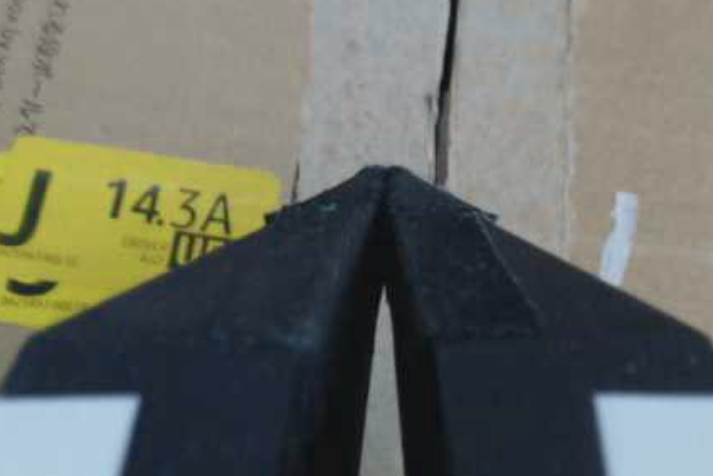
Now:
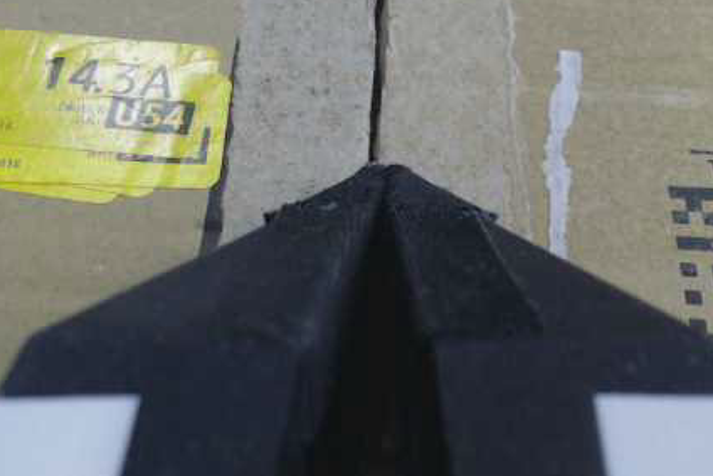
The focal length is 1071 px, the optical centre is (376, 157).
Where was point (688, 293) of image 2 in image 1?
out of view
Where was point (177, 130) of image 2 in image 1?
hidden
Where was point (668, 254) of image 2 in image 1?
hidden
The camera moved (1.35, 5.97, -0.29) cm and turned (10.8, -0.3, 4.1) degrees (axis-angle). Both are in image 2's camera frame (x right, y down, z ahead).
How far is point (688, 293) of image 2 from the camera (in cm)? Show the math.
Same point in image 1: out of view, so can't triangulate
Estimated depth ≈ 17.5 cm
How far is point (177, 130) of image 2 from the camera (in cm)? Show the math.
Same point in image 1: hidden, so can't triangulate
Estimated depth ≈ 18.3 cm
